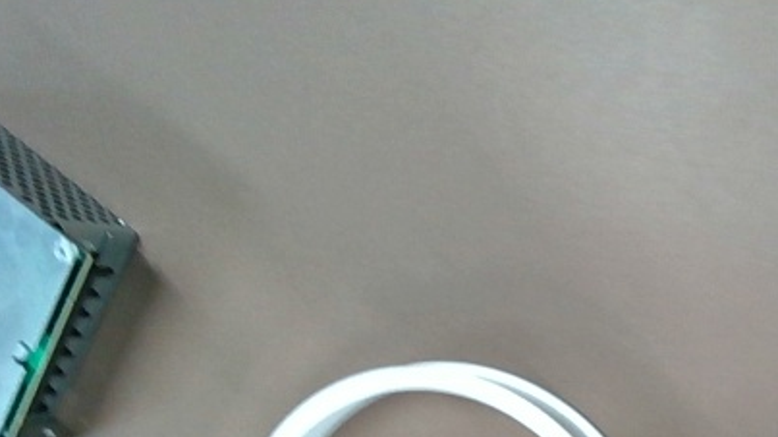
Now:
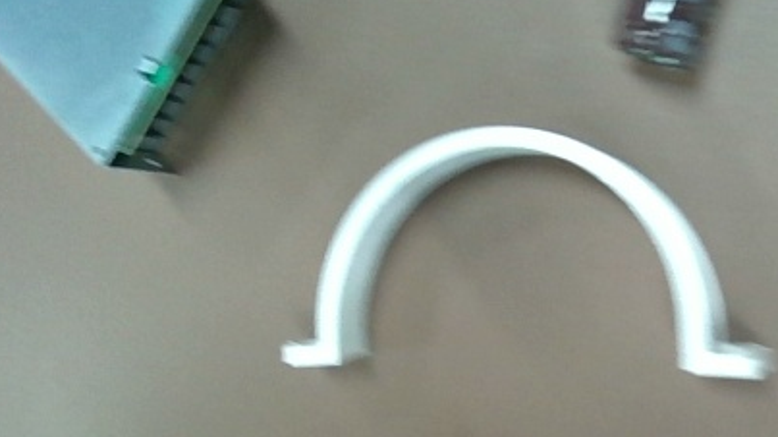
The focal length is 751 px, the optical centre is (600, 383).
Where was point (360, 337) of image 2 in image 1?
out of view
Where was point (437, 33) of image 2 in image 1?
[320, 272]
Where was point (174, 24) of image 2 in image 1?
[42, 307]
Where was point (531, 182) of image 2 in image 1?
[437, 411]
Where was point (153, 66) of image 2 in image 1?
[25, 352]
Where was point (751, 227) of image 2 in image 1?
[673, 433]
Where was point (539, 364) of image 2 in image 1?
out of view
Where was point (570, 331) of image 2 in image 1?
out of view
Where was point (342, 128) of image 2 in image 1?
[237, 376]
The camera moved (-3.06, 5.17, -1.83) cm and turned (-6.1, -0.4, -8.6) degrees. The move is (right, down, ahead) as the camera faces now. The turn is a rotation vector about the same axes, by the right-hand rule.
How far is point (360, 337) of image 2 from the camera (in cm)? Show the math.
Match in image 1: out of view, so can't triangulate
Estimated depth: about 32.9 cm
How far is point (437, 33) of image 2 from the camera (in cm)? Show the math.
Match in image 1: (320, 272)
Lens distortion: small
Corrected for the turn = (320, 272) rotated by (6.1, 0.4, 8.6) degrees = (345, 148)
Shift in y = 148 - 33 = 115 px
Pixels from centre = 148 - 383 = -235 px
Depth = (focal length * move down - pixels from centre * move ahead) / shift = (751 * 5.17 - (-235) * (-1.83)) / 115 = (3882.67 - 430.05) / 115 = 3452.62 / 115 = 30.0 cm
